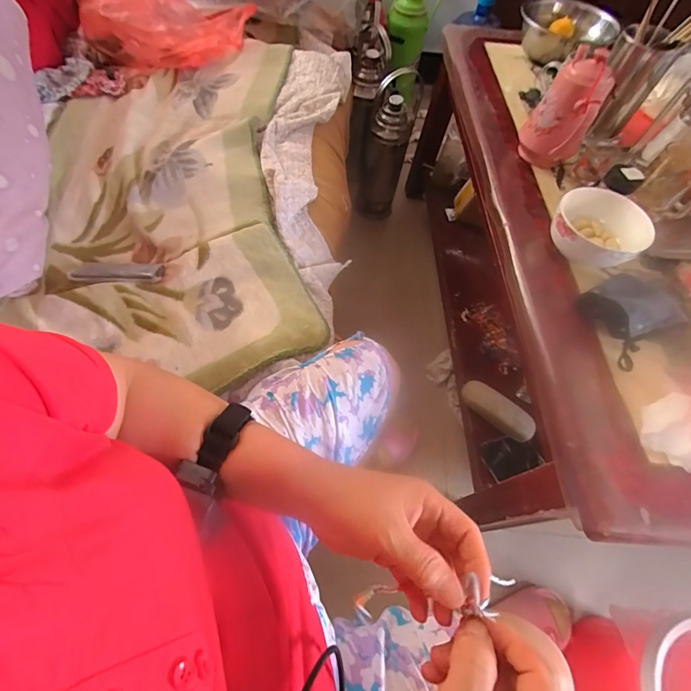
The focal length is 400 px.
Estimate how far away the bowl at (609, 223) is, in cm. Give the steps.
Edge pixels: (550, 230), (655, 230)
Real size ~ 15.8 cm
Size in pixels = 655 - 550 = 105 px
Depth = focal length * real size / size in pixels = 400 * 15.8 / 105 = 60.2 cm
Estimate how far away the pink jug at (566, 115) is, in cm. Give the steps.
Edge pixels: (605, 49), (532, 165)
Real size ~ 23.8 cm
Size in pixels = sqrt((605 - 532)**2 + (165 - 49)**2) = 137 px
Depth = focal length * real size / size in pixels = 400 * 23.8 / 137 = 69.5 cm
